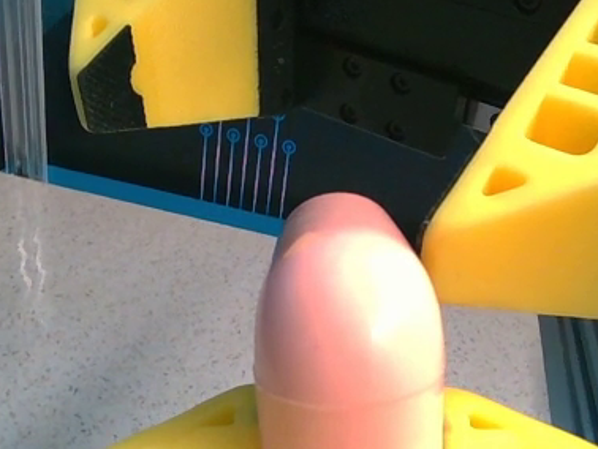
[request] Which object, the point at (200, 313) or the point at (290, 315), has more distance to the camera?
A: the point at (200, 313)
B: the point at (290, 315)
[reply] A
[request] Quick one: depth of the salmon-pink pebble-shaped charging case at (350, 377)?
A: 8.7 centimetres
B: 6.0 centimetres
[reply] B
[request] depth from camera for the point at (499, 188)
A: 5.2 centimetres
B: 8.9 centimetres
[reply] B
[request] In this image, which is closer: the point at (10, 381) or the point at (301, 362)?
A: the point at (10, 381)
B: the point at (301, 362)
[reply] B
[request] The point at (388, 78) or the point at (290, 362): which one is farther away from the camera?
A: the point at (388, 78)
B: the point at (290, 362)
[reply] A
